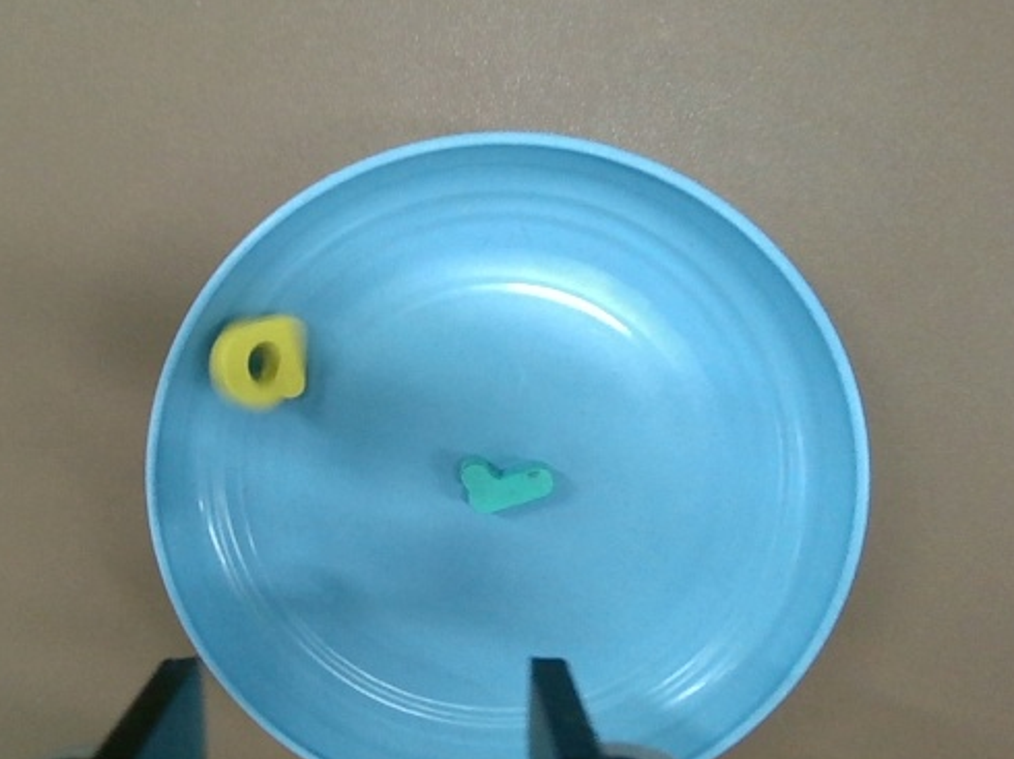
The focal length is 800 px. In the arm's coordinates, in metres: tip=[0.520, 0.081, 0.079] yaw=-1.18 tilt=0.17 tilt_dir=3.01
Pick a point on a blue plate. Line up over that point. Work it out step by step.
Blue plate: pixel (516, 298)
Going straight down, the gripper lands at: (403, 529)
Error right in the image ≈ 0.034 m
Error up in the image ≈ 0.070 m
Image right, in the arm's axes = (cos(yaw), sin(yaw)) = (cos(-1.18), sin(-1.18)) = (0.381, -0.925)
Image up, in the arm's axes = (-sin(yaw), cos(yaw)) = (0.925, 0.381)
Move = error right * image right + error up * image up = 0.034 * (0.381, -0.925) + 0.070 * (0.925, 0.381) = (0.078, -0.005) m
New position = tip + move = (0.520, 0.081) + (0.078, -0.005) = (0.598, 0.076) m
Distance to move = sqrt(0.078^2 + (-0.005)^2) = 0.078 m
Lined up already (within 0.02 m)? 0.078 >= 0.02, so no
